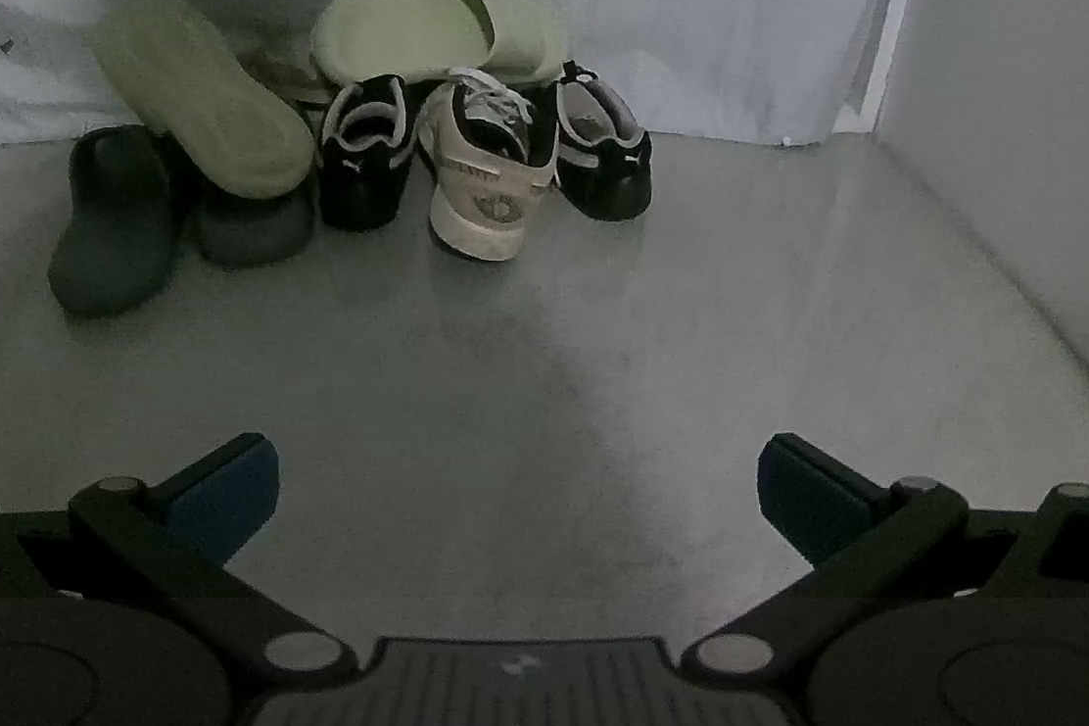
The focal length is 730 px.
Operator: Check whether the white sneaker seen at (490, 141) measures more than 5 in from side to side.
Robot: no
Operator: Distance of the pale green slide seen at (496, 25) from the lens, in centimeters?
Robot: 61.6
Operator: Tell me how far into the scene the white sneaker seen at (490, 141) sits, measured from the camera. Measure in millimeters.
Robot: 531
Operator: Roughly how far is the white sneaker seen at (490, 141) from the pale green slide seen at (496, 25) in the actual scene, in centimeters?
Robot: 14.5
